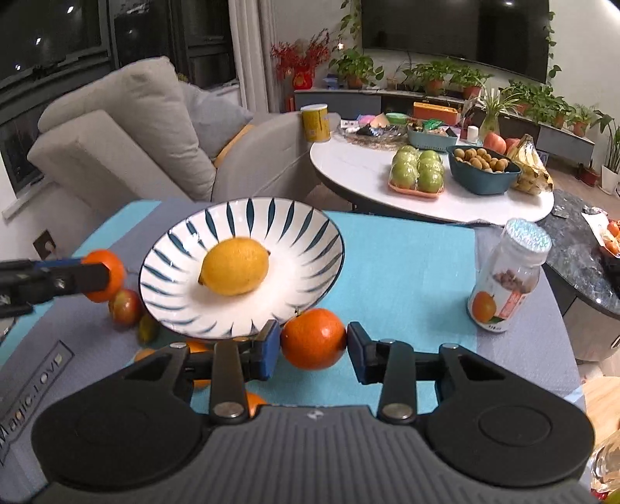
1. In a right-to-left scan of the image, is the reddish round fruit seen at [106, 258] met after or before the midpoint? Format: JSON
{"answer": "after"}
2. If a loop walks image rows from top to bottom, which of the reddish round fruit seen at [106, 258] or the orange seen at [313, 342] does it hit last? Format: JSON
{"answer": "the orange"}
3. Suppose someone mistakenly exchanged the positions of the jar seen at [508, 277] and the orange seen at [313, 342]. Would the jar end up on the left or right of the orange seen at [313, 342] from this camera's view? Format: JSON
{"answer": "left"}
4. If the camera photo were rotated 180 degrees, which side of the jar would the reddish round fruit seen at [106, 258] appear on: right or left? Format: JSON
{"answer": "right"}
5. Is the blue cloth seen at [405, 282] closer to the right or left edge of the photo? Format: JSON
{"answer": "right"}
